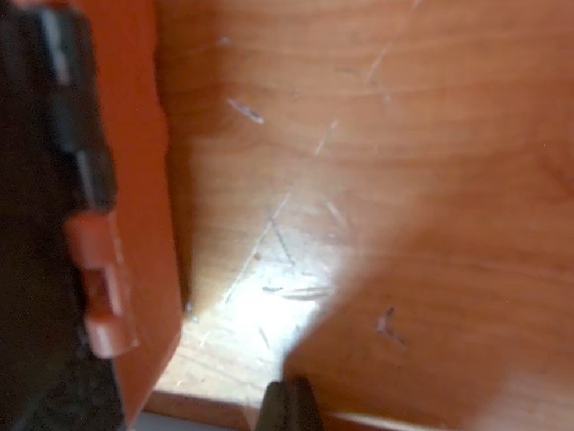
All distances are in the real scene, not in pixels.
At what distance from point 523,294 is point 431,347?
2.1cm

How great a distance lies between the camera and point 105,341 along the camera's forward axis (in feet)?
0.209

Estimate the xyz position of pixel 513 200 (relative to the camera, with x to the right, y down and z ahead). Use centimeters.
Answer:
(3.7, -0.2, 6.2)

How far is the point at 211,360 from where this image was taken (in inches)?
4.30

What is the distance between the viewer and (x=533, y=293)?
6.7cm

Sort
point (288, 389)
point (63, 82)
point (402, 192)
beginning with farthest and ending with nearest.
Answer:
point (288, 389)
point (402, 192)
point (63, 82)

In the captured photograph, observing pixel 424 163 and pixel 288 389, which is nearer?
pixel 424 163

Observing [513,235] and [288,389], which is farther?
[288,389]

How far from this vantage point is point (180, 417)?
5.04 inches

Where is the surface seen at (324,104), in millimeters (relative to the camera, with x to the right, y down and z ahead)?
(7, -19, 67)

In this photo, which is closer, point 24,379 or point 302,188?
point 24,379

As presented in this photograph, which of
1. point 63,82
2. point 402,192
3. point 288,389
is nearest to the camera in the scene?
point 63,82

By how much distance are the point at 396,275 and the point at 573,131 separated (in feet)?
0.121

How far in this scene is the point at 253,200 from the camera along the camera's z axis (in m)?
0.082

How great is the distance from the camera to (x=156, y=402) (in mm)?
130

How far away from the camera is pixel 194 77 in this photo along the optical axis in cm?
7.5

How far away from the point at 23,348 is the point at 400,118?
0.210ft

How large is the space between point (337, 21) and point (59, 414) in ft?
0.242

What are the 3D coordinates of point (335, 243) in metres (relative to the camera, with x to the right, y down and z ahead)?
(0.010, 0.005, 0.078)

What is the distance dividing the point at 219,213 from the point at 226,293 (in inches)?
0.80

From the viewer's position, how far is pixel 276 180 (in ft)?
0.256

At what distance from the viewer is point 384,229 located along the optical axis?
0.241ft
